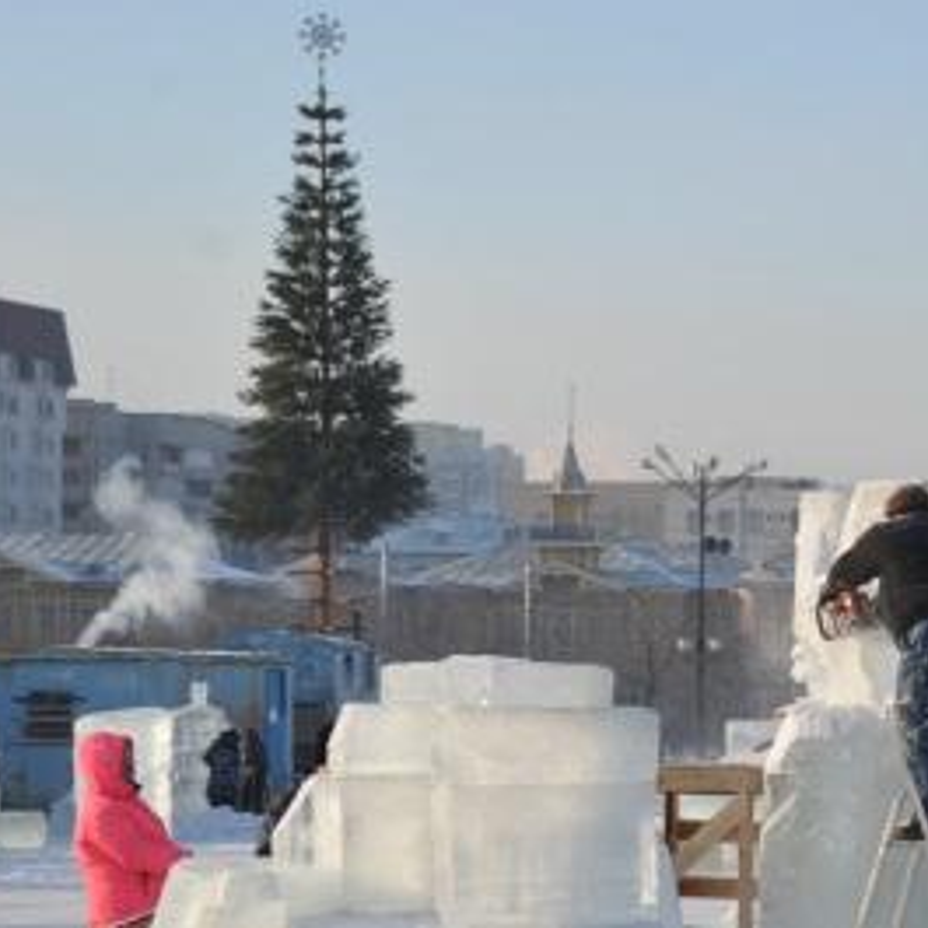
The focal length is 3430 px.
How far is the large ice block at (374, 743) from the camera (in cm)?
1120.7
